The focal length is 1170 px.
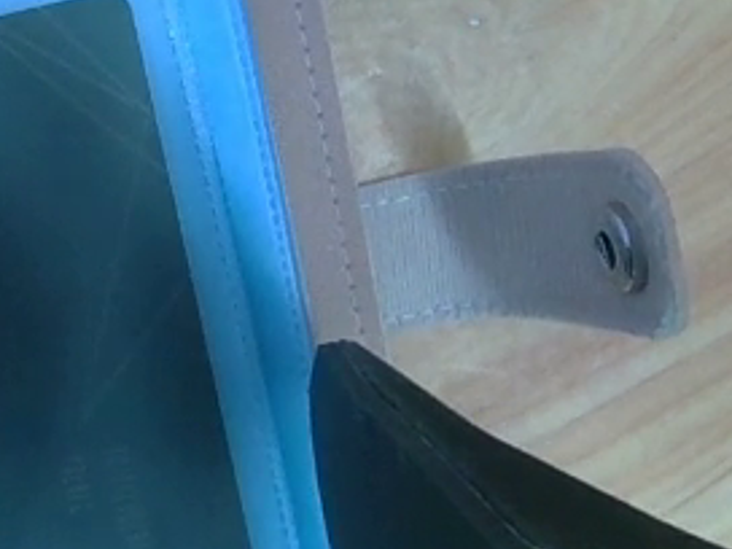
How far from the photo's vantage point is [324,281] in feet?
0.531

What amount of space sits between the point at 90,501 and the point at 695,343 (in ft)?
0.294

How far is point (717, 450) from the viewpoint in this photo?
0.185 meters

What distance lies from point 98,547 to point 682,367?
0.287 ft

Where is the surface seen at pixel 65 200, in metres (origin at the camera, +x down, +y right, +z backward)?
(-0.009, -0.038, -0.145)

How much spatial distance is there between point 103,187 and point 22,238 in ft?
0.040

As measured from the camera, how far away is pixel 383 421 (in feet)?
0.406

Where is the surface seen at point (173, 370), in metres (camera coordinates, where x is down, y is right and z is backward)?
(0.012, -0.025, -0.151)

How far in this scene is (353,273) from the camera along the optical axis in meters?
0.164

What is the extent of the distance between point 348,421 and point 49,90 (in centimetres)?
5.5

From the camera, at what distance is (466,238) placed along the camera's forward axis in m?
0.167

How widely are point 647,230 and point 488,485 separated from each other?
0.129ft

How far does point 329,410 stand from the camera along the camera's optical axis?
149 millimetres

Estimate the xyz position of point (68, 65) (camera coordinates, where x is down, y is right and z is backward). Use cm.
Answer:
(-2.6, -3.7, -14.1)

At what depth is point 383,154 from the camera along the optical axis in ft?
0.543

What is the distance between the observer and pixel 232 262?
0.153 m

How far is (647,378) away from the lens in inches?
7.12

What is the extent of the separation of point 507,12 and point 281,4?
32mm
